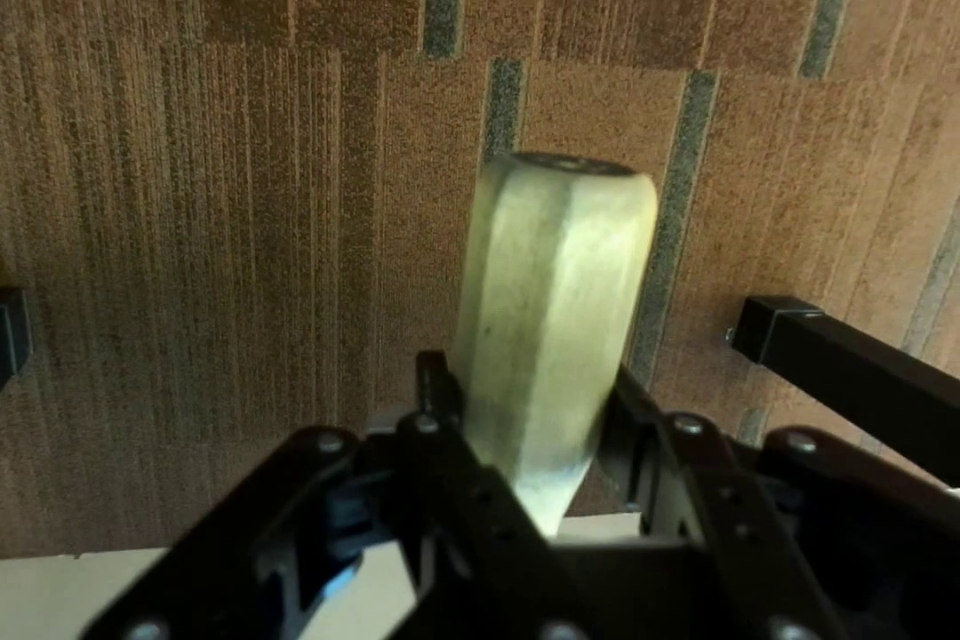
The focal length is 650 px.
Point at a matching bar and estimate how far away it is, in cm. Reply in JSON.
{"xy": [852, 372], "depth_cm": 100.4}
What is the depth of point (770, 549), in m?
0.09
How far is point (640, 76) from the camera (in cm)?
96.9
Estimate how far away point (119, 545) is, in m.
1.15
